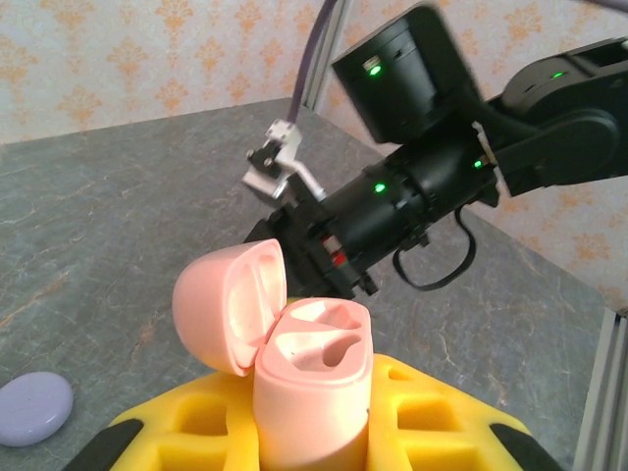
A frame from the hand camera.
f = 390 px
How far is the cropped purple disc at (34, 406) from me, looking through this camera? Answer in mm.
The distance between the lens and the cropped purple disc at (34, 406) is 262 millimeters.
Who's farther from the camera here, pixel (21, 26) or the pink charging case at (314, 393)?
Given pixel (21, 26) and the pink charging case at (314, 393), the farther one from the lens is pixel (21, 26).
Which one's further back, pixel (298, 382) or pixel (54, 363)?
Between pixel (298, 382) and pixel (54, 363), the greater distance from the camera belongs to pixel (54, 363).
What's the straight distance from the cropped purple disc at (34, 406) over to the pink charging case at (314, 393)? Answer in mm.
The segment joining the cropped purple disc at (34, 406) and the pink charging case at (314, 393) has a length of 294 millimeters.
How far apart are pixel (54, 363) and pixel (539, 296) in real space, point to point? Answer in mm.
The estimated distance from pixel (539, 296) to pixel (54, 363) is 587 millimeters.
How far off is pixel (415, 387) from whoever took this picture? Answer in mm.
In this image, the depth of pixel (415, 387) is roughly 73 millimeters.
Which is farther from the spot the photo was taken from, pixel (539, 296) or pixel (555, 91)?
Comparing pixel (539, 296) with pixel (555, 91), the object at greater depth is pixel (539, 296).
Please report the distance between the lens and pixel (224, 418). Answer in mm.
The distance from the camera to pixel (224, 418) is 69 millimeters.
